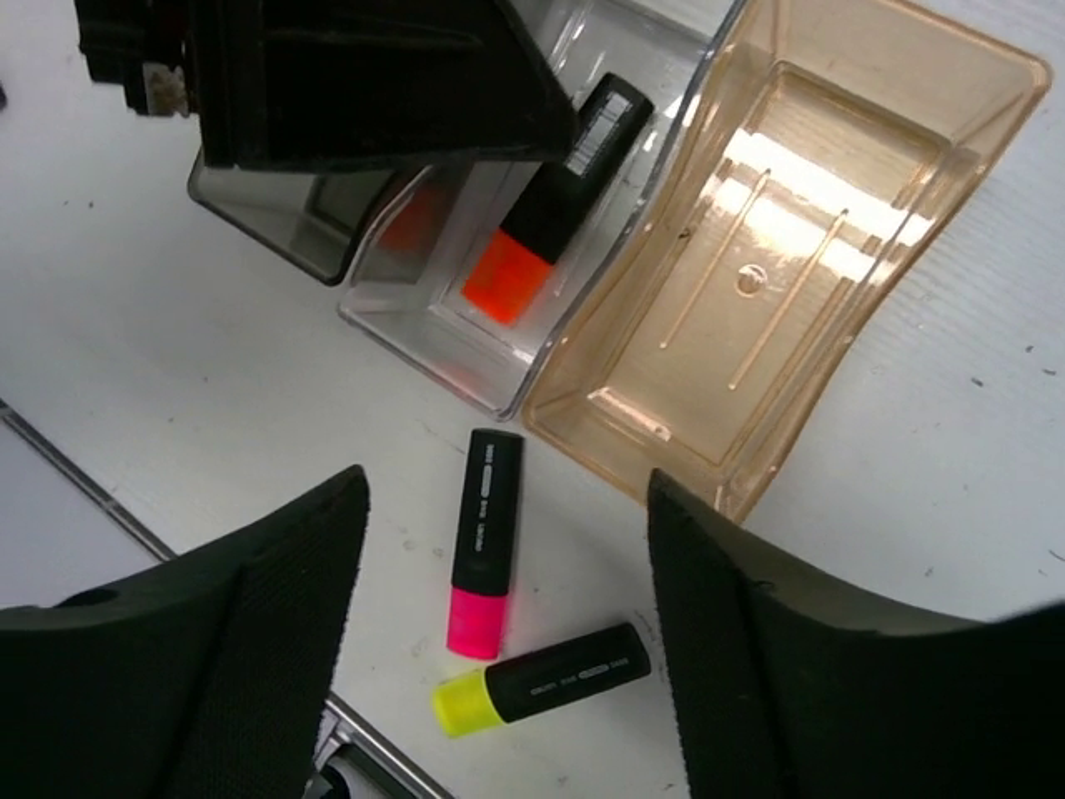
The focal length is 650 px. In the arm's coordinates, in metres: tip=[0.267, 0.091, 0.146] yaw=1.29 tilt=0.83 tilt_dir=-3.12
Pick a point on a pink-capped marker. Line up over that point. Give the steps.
Pink-capped marker: pixel (483, 566)
Spot straight below the gripper: (618, 417)
Gap right in the image ≈ -0.057 m
Gap up in the image ≈ -0.067 m
Image right, in the arm's axes = (cos(yaw), sin(yaw)) = (cos(1.29), sin(1.29)) = (0.277, 0.961)
Image up, in the arm's axes = (-sin(yaw), cos(yaw)) = (-0.961, 0.277)
Move = gap right * image right + gap up * image up = -0.057 * (0.277, 0.961) + (-0.067) * (-0.961, 0.277) = (0.049, -0.073) m
Goal = tip + move = (0.267, 0.091) + (0.049, -0.073) = (0.316, 0.018) m
Distance to move = sqrt(0.049^2 + (-0.073)^2) = 0.088 m
Already lined up (within 0.02 m)? 0.088 >= 0.02, so no
